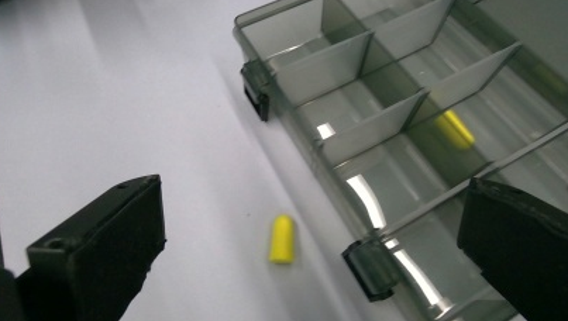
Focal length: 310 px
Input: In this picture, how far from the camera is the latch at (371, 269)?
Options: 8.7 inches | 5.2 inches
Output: 5.2 inches
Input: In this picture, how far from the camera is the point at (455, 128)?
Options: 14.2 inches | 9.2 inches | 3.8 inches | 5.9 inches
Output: 5.9 inches
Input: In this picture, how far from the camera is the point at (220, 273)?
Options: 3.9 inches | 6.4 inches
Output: 6.4 inches
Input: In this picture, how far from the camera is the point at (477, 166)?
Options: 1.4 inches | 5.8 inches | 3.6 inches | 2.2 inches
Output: 5.8 inches
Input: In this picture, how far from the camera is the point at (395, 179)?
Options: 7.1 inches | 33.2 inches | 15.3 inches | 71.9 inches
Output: 7.1 inches
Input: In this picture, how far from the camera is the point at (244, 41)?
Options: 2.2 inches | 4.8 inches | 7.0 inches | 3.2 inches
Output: 7.0 inches
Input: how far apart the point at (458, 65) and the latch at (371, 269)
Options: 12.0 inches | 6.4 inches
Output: 6.4 inches
